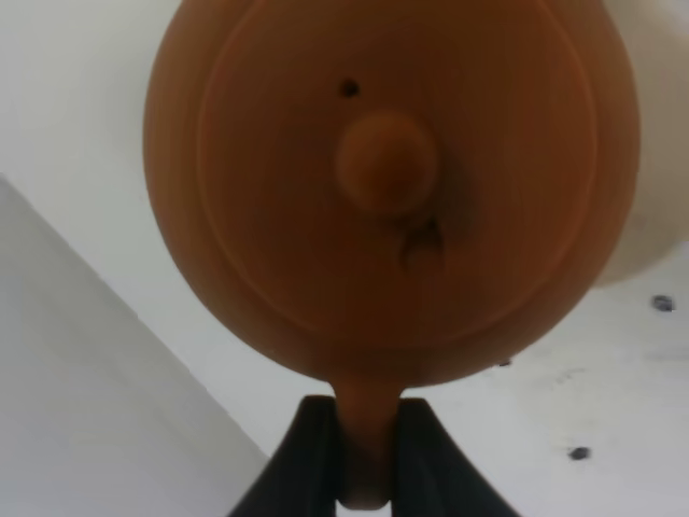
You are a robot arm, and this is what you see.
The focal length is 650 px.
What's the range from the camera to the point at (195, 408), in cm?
~41.4 centimetres

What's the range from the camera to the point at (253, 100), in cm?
~8.3 centimetres

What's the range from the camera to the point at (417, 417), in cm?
~10.9 centimetres

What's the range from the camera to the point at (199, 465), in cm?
~42.0 centimetres

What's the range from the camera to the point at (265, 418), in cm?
~40.2 centimetres

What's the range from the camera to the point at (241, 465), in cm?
~42.7 centimetres

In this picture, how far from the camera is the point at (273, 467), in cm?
~9.4 centimetres

